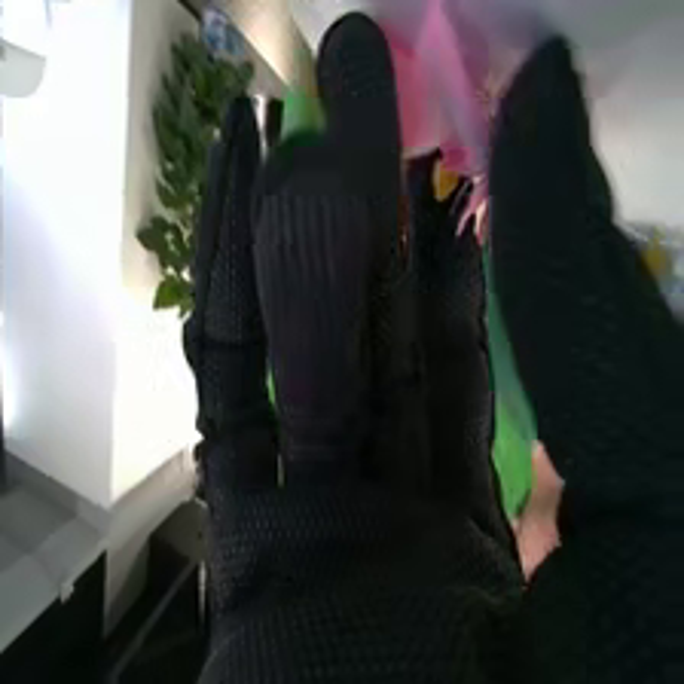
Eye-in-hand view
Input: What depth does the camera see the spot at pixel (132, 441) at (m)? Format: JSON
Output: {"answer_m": 2.112}
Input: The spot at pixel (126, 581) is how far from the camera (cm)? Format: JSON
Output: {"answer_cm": 241.5}
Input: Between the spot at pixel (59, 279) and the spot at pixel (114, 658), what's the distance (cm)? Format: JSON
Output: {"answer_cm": 141.7}
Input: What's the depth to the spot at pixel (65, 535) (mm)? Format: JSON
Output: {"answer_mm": 2174}
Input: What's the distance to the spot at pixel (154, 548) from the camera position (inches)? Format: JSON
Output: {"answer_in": 101.8}
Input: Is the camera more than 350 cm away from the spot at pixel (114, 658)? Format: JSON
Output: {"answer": false}
